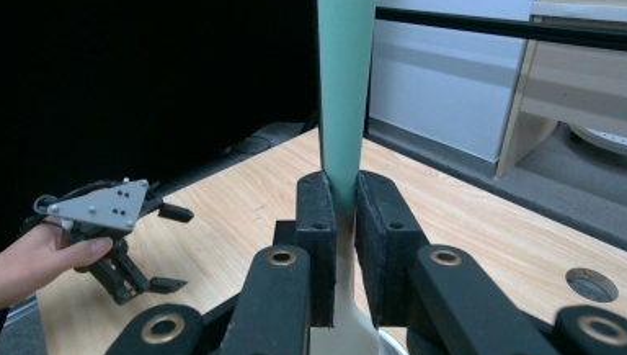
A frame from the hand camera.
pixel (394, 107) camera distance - 184.8 cm
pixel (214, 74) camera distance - 135.6 cm
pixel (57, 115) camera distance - 101.8 cm
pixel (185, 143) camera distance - 138.6 cm
